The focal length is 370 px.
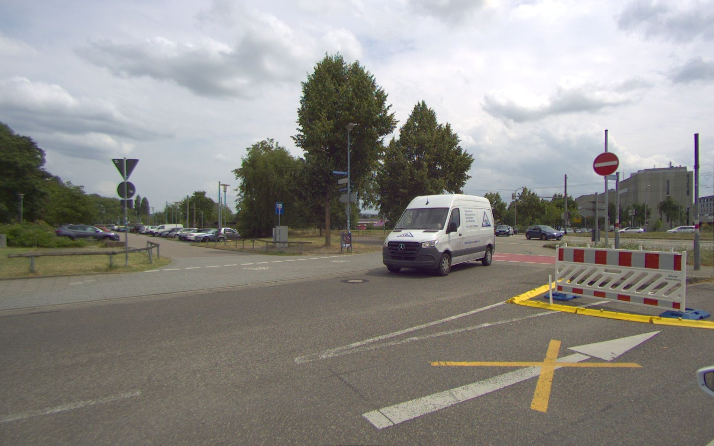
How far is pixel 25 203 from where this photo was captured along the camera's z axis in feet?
201

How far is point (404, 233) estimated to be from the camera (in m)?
11.8

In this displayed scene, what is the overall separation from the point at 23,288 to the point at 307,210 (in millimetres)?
31943

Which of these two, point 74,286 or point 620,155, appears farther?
point 620,155

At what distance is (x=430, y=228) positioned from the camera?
38.2 ft

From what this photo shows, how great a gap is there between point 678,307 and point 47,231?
3595 centimetres

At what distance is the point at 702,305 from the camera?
6.63m

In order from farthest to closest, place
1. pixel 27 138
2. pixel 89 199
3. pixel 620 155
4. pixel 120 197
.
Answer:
pixel 27 138, pixel 89 199, pixel 120 197, pixel 620 155

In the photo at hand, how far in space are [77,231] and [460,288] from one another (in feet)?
109

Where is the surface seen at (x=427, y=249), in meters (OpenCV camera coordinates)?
(2.05, 0.70, 11.16)

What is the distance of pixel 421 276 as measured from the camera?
10.5 meters

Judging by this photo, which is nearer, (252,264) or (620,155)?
(620,155)

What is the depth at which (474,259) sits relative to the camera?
1547cm

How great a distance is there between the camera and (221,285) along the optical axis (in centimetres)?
916

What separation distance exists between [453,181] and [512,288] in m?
23.8

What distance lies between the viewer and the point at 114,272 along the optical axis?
1118 centimetres

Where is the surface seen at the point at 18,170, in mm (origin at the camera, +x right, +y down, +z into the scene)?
(-55196, -8530, 59216)

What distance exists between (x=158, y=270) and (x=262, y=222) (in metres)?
35.7

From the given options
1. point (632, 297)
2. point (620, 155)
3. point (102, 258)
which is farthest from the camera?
point (102, 258)

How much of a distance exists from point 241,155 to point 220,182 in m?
15.9

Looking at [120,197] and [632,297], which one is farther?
[120,197]

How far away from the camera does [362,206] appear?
2180 inches

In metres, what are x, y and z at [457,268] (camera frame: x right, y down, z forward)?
(3.29, 1.36, 12.28)
